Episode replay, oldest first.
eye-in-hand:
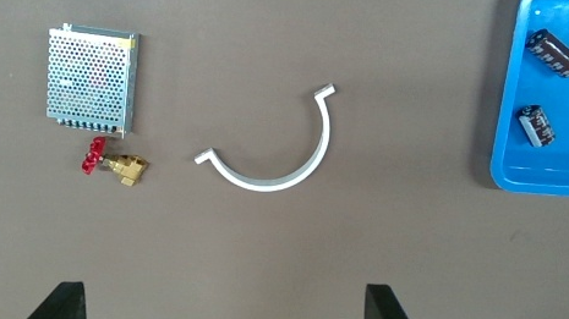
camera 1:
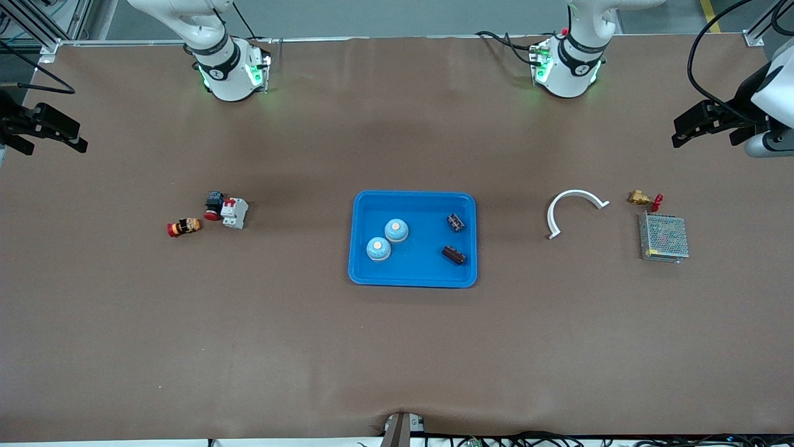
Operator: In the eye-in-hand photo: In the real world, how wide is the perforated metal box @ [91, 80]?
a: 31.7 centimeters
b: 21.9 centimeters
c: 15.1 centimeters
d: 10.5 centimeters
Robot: d
